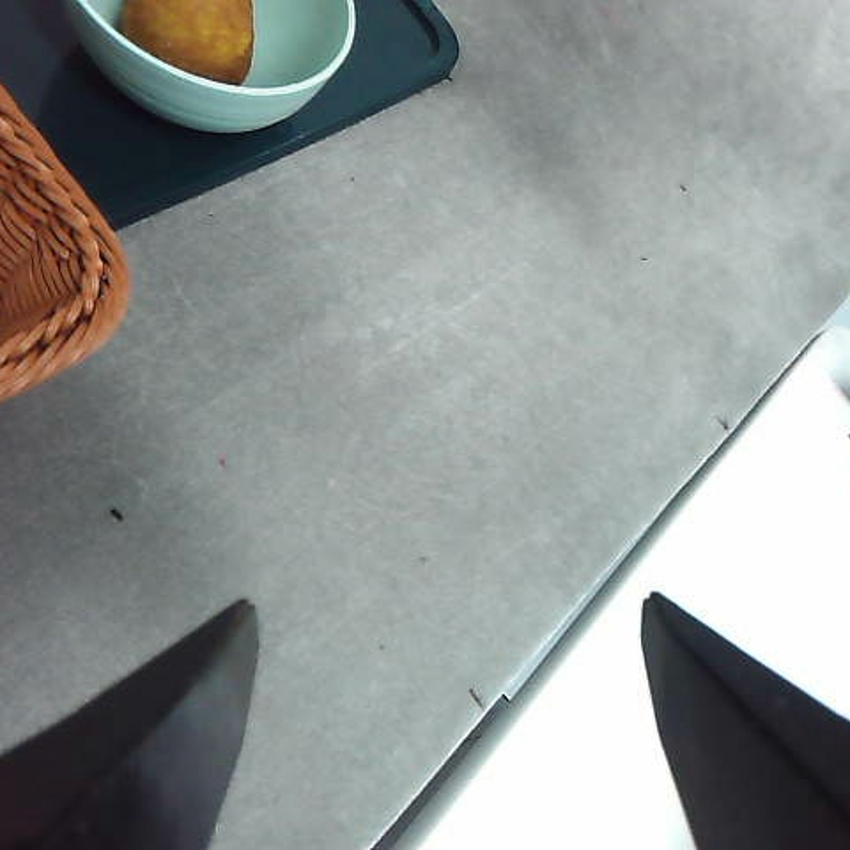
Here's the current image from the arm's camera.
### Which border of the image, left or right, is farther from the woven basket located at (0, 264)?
Right

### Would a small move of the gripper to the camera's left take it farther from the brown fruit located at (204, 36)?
No

